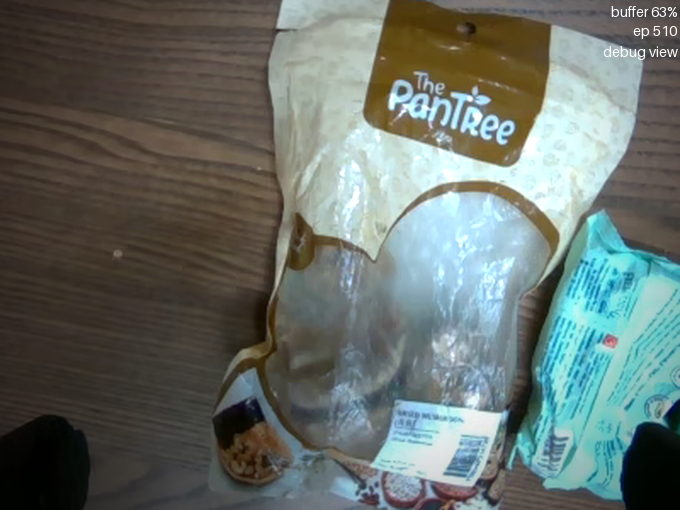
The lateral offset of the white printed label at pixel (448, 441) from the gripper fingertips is 43 millimeters right.
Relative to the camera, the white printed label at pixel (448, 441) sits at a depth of 230 millimeters.
